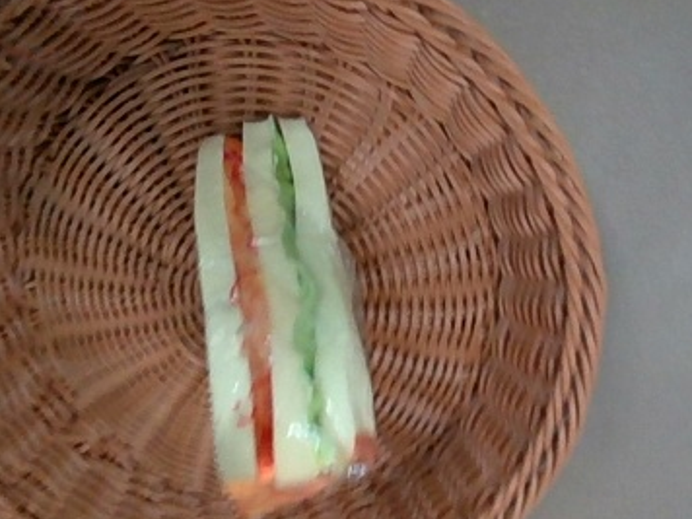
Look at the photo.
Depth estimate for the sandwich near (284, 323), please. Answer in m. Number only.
0.275
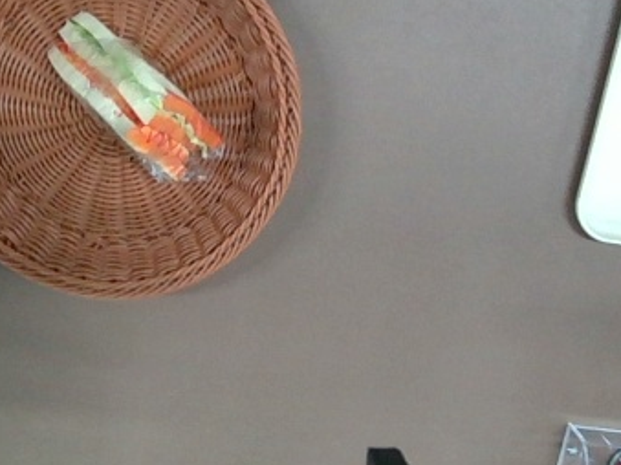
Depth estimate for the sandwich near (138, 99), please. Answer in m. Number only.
0.504
